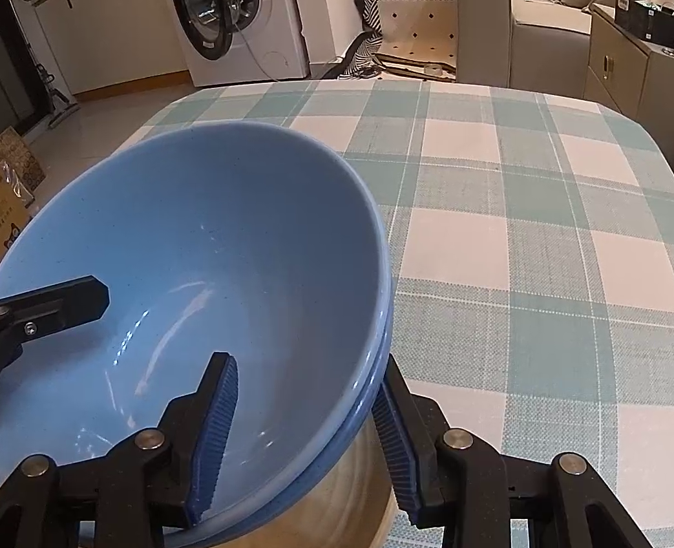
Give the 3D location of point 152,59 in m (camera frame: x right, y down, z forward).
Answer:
(-1.009, -1.204, 1.801)

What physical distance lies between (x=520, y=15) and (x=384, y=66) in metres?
0.719

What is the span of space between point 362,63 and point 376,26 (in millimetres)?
390

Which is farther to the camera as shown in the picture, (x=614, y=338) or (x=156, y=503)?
(x=614, y=338)

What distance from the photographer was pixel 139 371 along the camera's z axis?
0.553 feet

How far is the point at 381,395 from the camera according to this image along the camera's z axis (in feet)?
0.329

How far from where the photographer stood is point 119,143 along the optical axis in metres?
1.546

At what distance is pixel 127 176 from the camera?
0.171m

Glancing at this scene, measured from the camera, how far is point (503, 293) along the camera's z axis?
24.6 centimetres

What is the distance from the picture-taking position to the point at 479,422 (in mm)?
193

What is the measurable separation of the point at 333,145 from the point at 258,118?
128 millimetres

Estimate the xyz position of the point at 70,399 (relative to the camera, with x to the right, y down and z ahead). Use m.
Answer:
(-0.116, 0.056, 0.139)

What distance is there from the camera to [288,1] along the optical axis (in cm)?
132.9

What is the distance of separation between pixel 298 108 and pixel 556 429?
0.430 metres

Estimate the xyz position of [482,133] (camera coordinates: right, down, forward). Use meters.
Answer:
(0.152, -0.143, 0.372)

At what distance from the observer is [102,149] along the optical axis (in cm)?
154.4

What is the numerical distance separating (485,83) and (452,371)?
1301mm

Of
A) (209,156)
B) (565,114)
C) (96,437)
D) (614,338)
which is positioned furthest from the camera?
(565,114)

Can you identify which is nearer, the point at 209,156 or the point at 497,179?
the point at 209,156

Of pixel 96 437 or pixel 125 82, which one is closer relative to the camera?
pixel 96 437

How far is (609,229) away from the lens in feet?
0.877

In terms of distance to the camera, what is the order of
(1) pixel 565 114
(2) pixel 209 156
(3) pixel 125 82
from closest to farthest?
1. (2) pixel 209 156
2. (1) pixel 565 114
3. (3) pixel 125 82

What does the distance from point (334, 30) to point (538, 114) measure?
4.569ft
